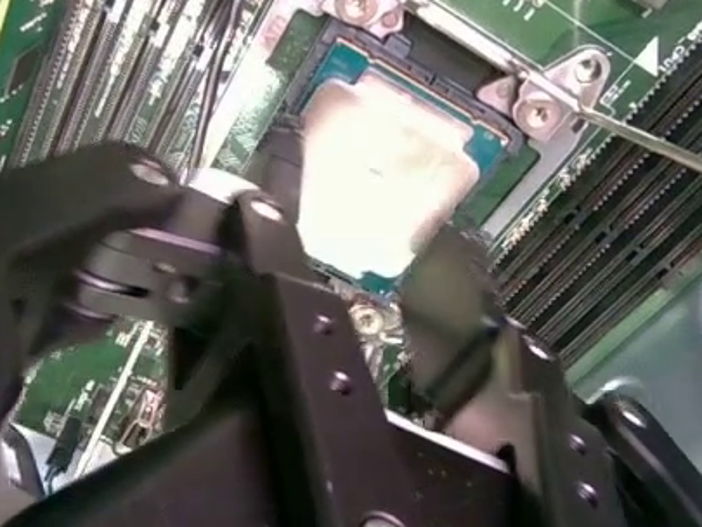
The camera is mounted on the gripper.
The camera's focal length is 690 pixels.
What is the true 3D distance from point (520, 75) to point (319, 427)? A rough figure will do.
10 centimeters
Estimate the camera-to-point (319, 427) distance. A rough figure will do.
7 centimeters
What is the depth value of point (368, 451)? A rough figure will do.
7 centimeters
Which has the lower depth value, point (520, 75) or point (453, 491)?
Point (453, 491)
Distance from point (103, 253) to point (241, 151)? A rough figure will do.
7 centimeters
